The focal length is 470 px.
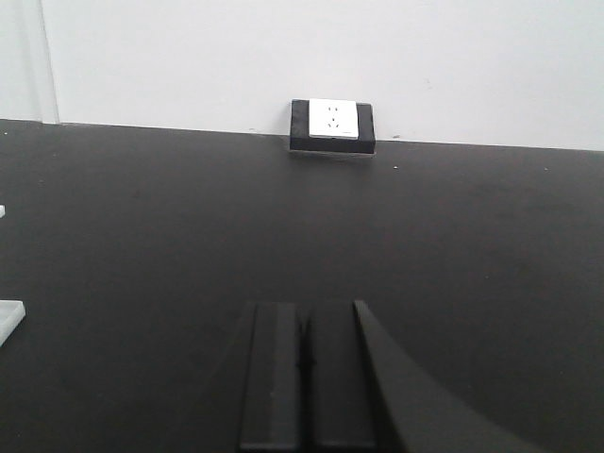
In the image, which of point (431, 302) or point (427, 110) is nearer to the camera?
point (431, 302)

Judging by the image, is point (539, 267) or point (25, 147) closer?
point (539, 267)

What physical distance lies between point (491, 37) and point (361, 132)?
0.280 metres

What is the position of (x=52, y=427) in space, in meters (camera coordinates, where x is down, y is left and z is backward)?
(0.131, 0.150, -0.284)

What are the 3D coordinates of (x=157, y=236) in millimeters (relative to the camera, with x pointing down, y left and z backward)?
(28, 154, -503)

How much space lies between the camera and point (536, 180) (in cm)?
73.4

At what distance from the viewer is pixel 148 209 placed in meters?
0.562

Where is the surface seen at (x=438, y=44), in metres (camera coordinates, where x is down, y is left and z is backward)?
(-0.289, -0.240, -0.819)

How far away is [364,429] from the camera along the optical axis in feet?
0.249

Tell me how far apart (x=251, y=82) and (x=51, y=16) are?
1.125 ft

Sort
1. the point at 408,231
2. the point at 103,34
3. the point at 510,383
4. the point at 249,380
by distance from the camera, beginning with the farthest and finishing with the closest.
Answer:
the point at 103,34, the point at 408,231, the point at 510,383, the point at 249,380

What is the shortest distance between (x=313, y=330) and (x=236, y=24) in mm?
782

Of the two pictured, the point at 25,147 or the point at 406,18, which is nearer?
the point at 25,147

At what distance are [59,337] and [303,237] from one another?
0.841 ft

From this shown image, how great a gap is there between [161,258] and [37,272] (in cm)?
10.8

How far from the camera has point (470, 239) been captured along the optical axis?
21.38 inches

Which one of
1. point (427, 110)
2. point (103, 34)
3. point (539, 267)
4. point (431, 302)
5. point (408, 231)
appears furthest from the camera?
point (427, 110)

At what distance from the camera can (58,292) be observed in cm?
40.5

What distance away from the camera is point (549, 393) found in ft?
1.100

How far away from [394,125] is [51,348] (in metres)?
0.697

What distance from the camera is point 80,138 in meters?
0.784

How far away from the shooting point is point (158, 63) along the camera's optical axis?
82.1 cm

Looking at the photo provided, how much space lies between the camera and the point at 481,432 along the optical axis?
68 millimetres
